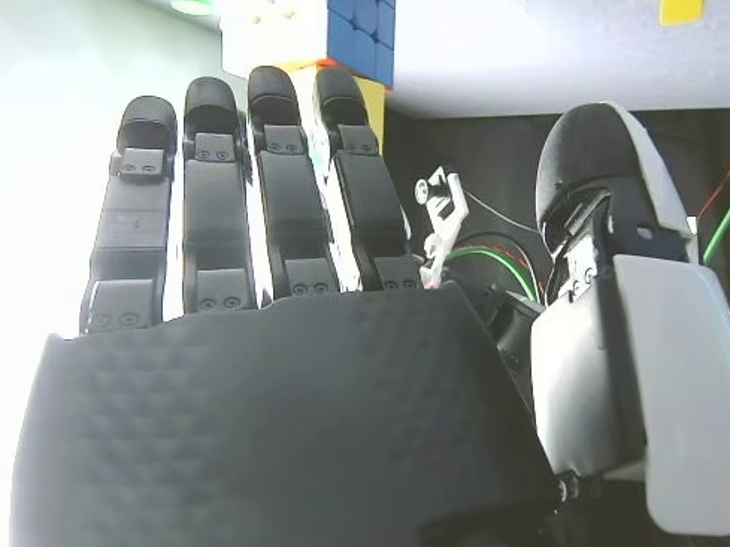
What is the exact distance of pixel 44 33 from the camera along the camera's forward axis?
41.5cm

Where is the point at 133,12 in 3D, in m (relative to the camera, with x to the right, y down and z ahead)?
(-0.232, -0.261, 0.483)

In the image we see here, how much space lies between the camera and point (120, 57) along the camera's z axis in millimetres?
475

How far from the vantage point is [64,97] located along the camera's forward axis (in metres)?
0.434

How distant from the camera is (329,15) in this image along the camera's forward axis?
12.91 inches

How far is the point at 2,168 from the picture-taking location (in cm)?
39.7

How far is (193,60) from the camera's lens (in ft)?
1.803

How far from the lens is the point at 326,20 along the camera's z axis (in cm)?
32.6

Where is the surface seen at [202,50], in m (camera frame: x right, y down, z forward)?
(-0.188, -0.259, 0.560)

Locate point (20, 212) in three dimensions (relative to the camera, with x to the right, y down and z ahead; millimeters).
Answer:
(-291, -51, 410)

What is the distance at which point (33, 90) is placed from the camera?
412 mm

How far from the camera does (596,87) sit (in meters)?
0.740
